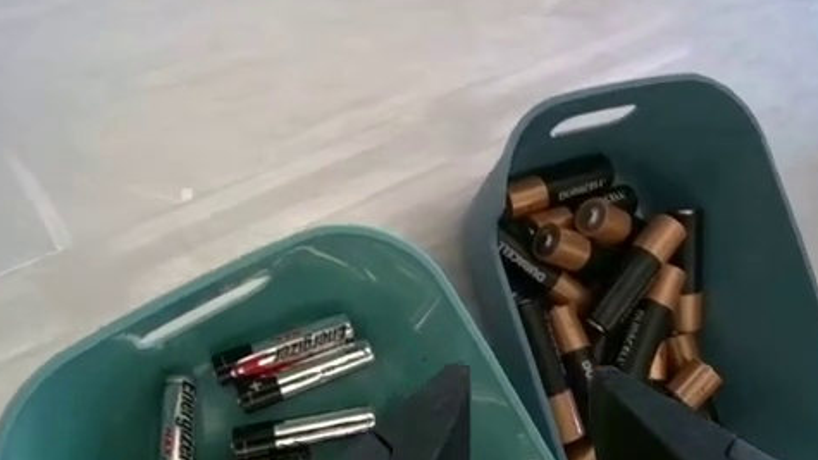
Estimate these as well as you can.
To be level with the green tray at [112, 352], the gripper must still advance 0.012 meters.
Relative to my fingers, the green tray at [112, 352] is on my left.
